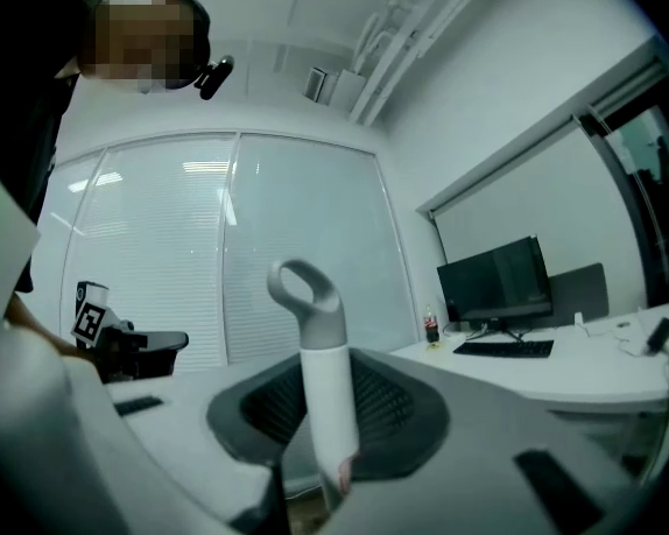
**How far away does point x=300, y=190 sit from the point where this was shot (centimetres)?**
106.9 cm.

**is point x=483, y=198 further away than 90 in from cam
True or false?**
False.

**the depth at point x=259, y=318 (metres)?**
0.810 m.

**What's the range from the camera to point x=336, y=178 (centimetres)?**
119.5 cm.

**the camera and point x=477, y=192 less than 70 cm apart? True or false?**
False.

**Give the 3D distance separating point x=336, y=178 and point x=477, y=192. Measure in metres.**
1.019 m.

